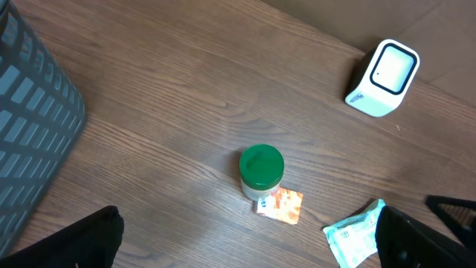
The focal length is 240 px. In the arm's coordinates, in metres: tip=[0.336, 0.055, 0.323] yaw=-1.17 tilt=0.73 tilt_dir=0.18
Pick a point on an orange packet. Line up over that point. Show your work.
Orange packet: at (278, 207)
Spot straight below the gripper: (199, 202)
Gap right in the image ≈ 0.129 m
Gap up in the image ≈ -0.007 m
Image right, in the arm's axes = (cos(yaw), sin(yaw)) = (cos(-1.17), sin(-1.17)) = (0.390, -0.921)
Image up, in the arm's axes = (-sin(yaw), cos(yaw)) = (0.921, 0.390)
Move = gap right × image right + gap up × image up = 0.129 × (0.390, -0.921) + (-0.007) × (0.921, 0.390) = (0.044, -0.122) m
New position = tip + move = (0.336, 0.055) + (0.044, -0.122) = (0.380, -0.067) m
Length of the move = √(0.044² + (-0.122)²) = 0.130 m
Lined up already (within 0.02 m)? 0.130 ≥ 0.02, so no
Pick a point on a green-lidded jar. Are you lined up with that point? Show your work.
Green-lidded jar: at (262, 161)
Spot straight below the gripper: (199, 202)
Gap right in the image ≈ 0.084 m
Gap up in the image ≈ 0.061 m
Image right, in the arm's axes = (cos(yaw), sin(yaw)) = (cos(-1.17), sin(-1.17)) = (0.390, -0.921)
Image up, in the arm's axes = (-sin(yaw), cos(yaw)) = (0.921, 0.390)
Move = gap right × image right + gap up × image up = 0.084 × (0.390, -0.921) + 0.061 × (0.921, 0.390) = (0.089, -0.054) m
New position = tip + move = (0.336, 0.055) + (0.089, -0.054) = (0.425, 0.001) m
Length of the move = √(0.089² + (-0.054)²) = 0.104 m
Lined up (within 0.02 m)? 0.104 ≥ 0.02, so no
